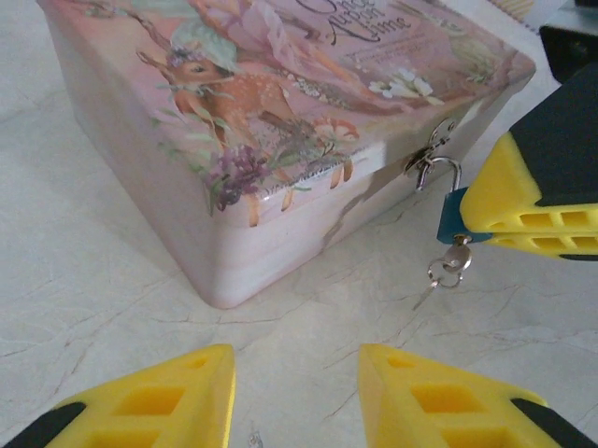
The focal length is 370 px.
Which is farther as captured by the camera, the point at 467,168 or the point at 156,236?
the point at 467,168

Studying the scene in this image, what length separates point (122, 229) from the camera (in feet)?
0.63

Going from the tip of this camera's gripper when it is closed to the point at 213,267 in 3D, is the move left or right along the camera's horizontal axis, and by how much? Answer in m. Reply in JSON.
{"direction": "left", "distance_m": 0.033}

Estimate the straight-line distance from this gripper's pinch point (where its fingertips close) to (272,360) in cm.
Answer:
8.3

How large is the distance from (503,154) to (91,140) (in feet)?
0.71

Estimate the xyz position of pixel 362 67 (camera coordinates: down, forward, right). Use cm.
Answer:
(-7.7, 17.9, 3.4)

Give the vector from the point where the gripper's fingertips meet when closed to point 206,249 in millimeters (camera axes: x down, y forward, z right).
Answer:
(-26, 48, -34)

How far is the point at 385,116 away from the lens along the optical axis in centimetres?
15.9

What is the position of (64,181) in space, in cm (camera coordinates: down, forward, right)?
(-2.4, 20.2, -12.8)

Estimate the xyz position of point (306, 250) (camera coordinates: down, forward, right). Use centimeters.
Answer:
(1.3, 18.6, 0.6)

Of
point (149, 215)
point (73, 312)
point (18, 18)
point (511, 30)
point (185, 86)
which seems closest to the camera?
point (185, 86)

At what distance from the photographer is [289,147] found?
0.13 metres

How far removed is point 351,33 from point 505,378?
202 millimetres

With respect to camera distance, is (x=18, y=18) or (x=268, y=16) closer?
(x=268, y=16)

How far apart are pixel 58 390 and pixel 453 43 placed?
0.881 feet

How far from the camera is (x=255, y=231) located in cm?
12.9

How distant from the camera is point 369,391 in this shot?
0.08 m

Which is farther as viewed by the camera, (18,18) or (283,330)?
(18,18)

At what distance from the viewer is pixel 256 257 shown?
0.479 feet

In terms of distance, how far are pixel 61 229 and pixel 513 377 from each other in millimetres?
249

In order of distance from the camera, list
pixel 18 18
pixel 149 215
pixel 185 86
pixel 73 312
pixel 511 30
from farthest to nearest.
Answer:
1. pixel 511 30
2. pixel 18 18
3. pixel 149 215
4. pixel 73 312
5. pixel 185 86

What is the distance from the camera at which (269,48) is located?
17.0cm

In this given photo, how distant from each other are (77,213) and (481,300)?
0.770 feet

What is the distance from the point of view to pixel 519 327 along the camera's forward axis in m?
0.21

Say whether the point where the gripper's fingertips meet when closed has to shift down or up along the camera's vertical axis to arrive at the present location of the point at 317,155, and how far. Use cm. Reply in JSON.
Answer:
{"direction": "up", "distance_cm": 6.1}

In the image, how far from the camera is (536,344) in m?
0.21

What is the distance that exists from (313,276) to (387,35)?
0.14 metres
